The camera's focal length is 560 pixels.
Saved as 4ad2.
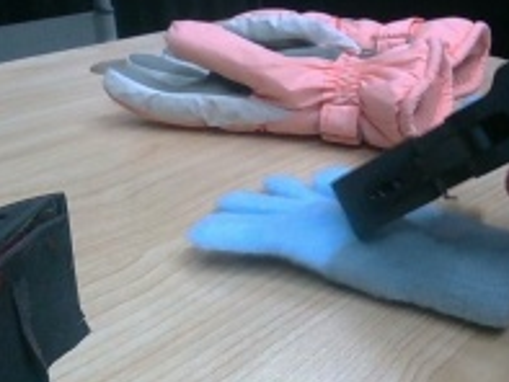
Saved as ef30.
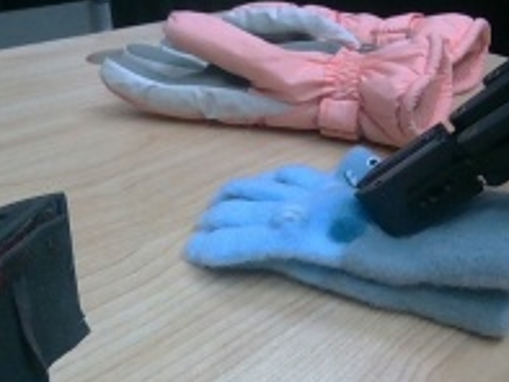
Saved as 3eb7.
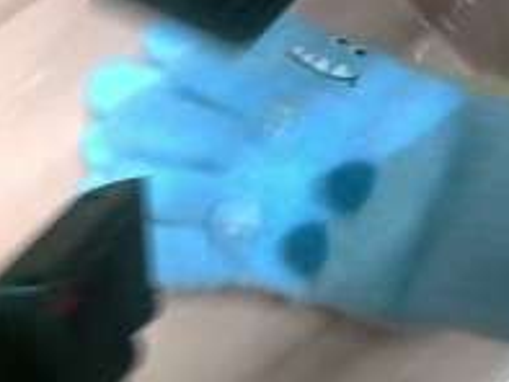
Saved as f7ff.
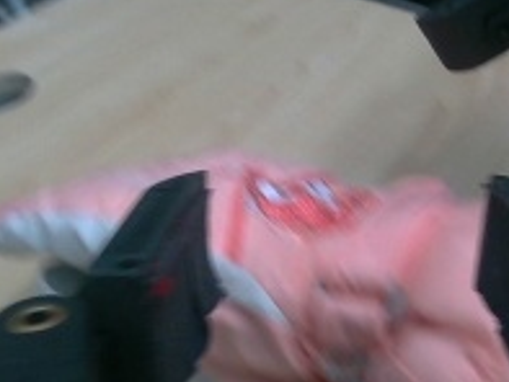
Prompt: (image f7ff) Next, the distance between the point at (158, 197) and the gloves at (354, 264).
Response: Approximately 3.3 in

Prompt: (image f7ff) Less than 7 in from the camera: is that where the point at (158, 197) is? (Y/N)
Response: Y

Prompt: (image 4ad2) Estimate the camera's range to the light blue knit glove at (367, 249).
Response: Approximately 8.2 in

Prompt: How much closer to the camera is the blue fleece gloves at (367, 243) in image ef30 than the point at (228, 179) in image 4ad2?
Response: 3.7 in

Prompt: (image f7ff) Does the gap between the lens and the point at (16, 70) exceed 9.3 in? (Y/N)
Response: Y

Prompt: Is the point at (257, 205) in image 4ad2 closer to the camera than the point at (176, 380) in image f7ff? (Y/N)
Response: N

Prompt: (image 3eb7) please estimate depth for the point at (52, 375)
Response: Approximately 2.6 in

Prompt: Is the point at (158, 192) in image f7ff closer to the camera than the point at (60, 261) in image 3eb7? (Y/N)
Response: N

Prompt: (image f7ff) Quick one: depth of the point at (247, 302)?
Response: Approximately 6.5 in

